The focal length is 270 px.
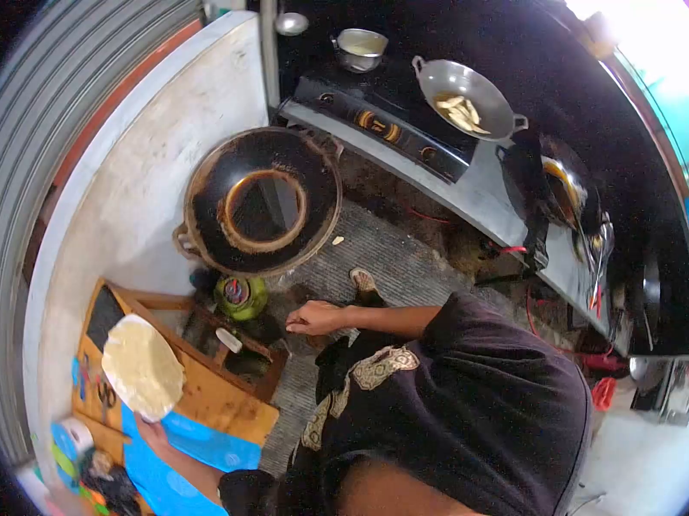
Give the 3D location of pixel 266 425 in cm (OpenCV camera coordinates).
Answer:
(-18.3, 37.6, 49.4)

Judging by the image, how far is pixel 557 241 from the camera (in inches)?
37.18

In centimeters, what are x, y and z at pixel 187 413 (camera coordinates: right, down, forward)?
(-37.2, 35.7, 45.7)

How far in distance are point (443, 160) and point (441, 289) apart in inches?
33.01

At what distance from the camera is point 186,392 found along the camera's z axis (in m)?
0.471

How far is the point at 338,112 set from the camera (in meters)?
0.834

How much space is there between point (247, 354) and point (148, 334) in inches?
26.19

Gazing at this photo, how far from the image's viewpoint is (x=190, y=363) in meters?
0.481

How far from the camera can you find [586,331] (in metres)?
1.417

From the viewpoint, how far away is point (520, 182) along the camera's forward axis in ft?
3.165

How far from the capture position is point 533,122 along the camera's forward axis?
886mm

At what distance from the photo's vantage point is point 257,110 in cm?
84.9

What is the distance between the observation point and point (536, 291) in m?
1.500

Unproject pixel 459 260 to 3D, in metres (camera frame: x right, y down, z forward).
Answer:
(0.707, 0.016, 1.527)

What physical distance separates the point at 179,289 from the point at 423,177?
1051 millimetres
